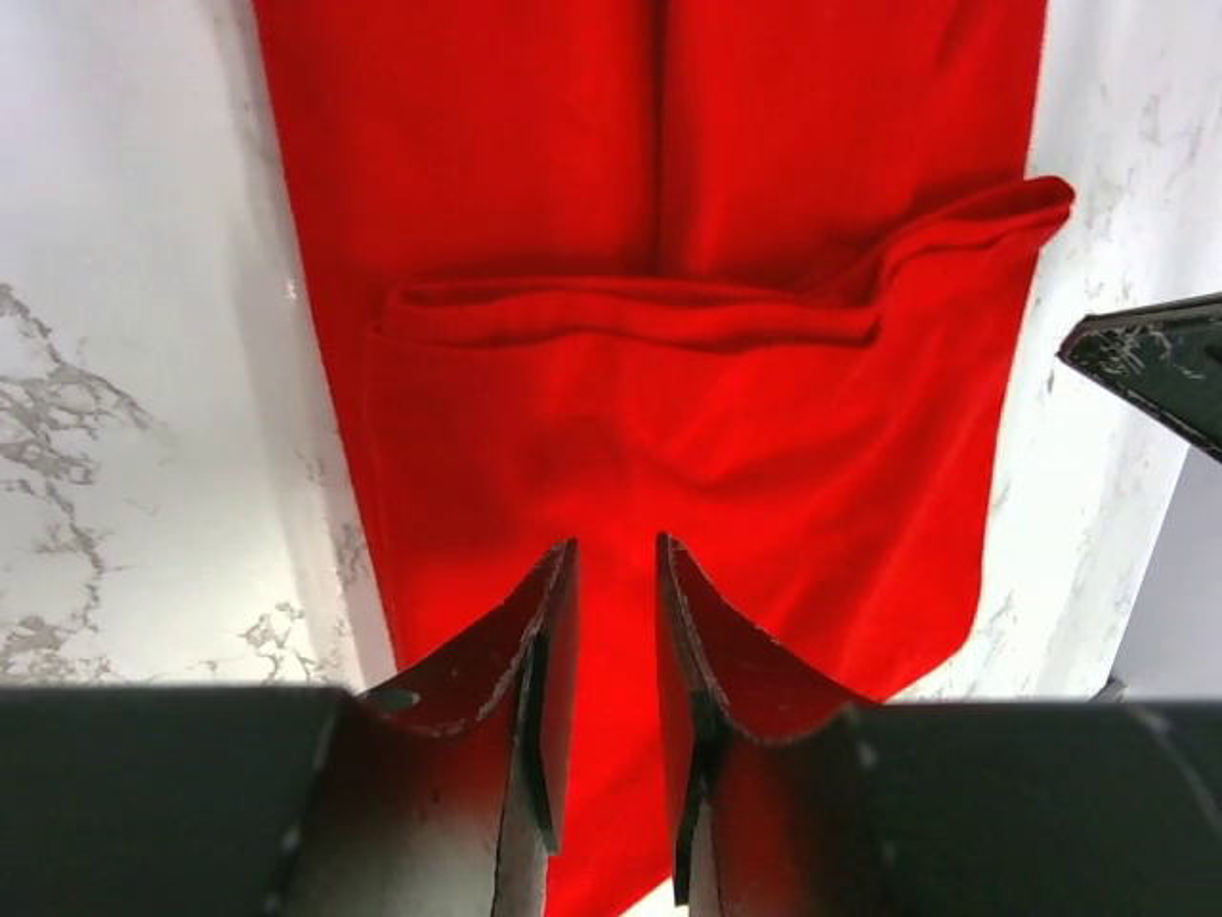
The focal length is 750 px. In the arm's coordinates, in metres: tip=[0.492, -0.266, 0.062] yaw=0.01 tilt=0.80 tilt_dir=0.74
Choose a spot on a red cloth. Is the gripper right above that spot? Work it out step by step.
Red cloth: at (766, 381)
Where the gripper would land: (540, 508)
Offset right in the image: about 0.067 m
Offset up in the image: about 0.019 m
Image right, in the arm's axes = (cos(yaw), sin(yaw)) = (cos(0.01), sin(0.01)) = (1.000, 0.010)
Image up, in the arm's axes = (-sin(yaw), cos(yaw)) = (-0.010, 1.000)
Move = offset right * image right + offset up * image up = 0.067 * (1.000, 0.010) + 0.019 * (-0.010, 1.000) = (0.067, 0.020) m
Goal = tip + move = (0.492, -0.266) + (0.067, 0.020) = (0.559, -0.246) m
Distance to move = sqrt(0.067^2 + 0.020^2) = 0.070 m
Lined up (within 0.02 m)? 0.070 >= 0.02, so no
